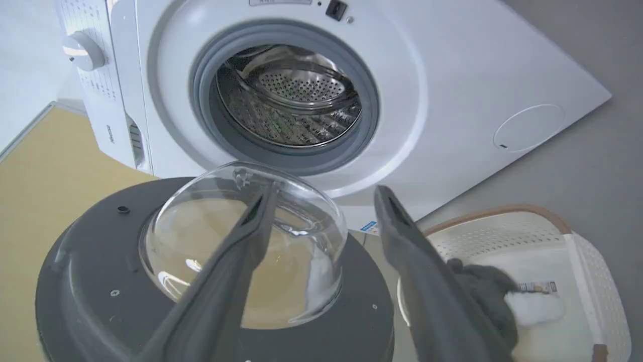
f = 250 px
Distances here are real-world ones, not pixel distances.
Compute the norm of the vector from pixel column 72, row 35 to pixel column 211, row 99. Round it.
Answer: Close to 0.21 m.
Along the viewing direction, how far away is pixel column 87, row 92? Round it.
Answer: It's about 0.44 m away.
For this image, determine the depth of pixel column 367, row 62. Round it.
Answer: 0.37 m, roughly.
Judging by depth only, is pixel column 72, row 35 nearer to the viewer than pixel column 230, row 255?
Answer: No.
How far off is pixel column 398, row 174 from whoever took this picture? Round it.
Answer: Roughly 0.55 m from the viewpoint.
